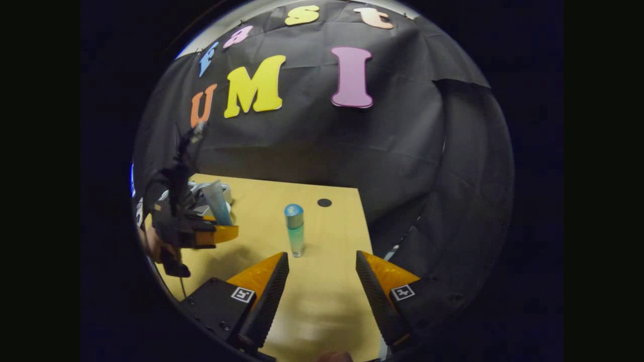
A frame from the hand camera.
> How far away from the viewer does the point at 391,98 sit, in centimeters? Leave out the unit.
54.3
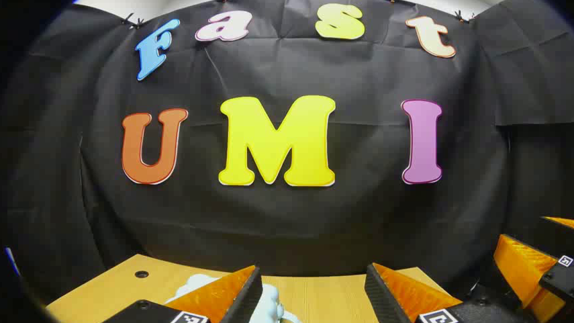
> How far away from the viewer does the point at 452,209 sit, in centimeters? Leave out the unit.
52.2
